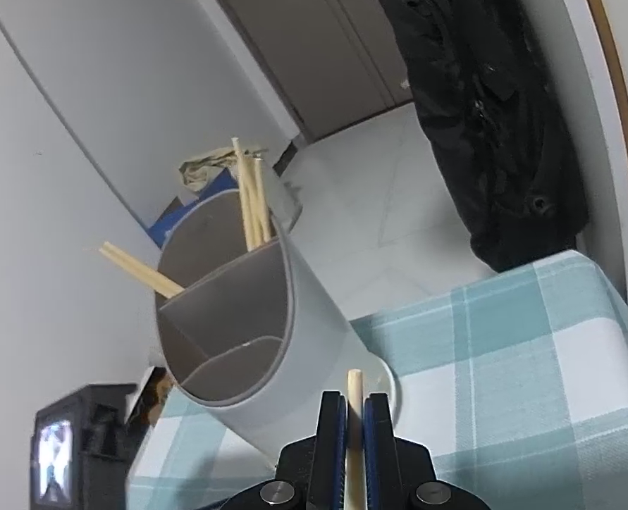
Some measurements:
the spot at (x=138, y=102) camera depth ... 1.628 metres.
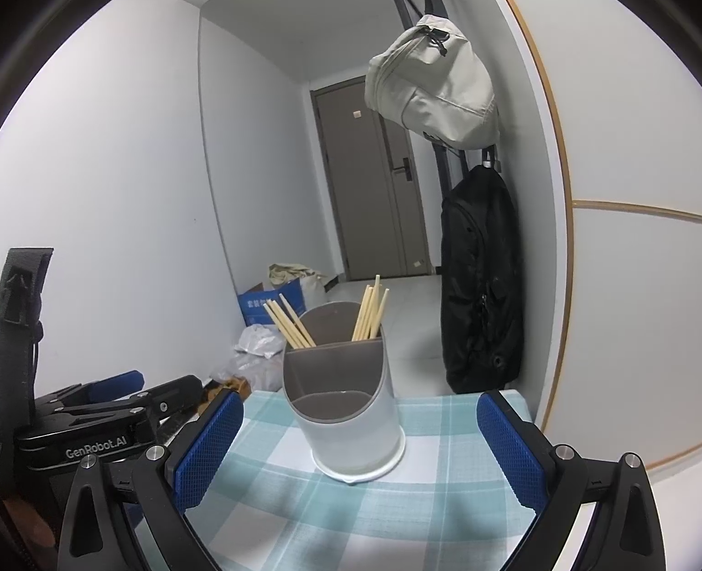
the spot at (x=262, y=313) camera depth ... 1.453 metres.
